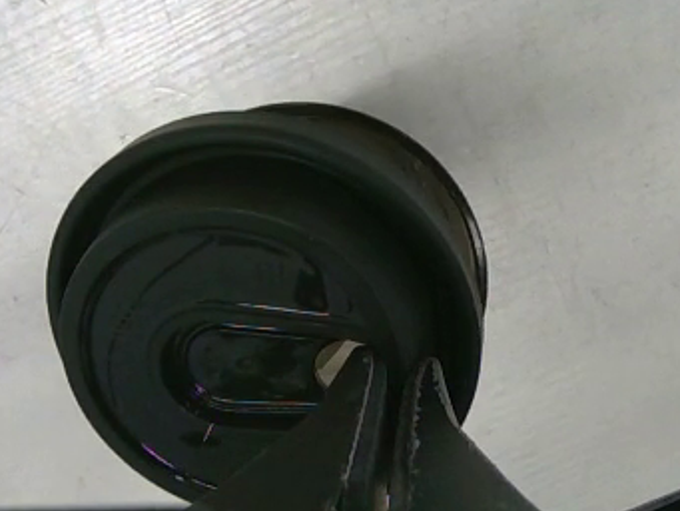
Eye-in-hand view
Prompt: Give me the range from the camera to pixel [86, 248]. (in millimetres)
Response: 157 mm.

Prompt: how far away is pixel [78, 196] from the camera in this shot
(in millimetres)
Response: 153 mm.

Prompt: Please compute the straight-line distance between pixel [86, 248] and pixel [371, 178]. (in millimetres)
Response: 58 mm.

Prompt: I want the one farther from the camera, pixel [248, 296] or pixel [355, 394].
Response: Pixel [248, 296].

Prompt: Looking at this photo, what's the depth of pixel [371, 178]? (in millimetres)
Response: 141 mm.

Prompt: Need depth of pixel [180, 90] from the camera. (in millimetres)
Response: 276 mm.

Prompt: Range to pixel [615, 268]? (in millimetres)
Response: 286 mm.

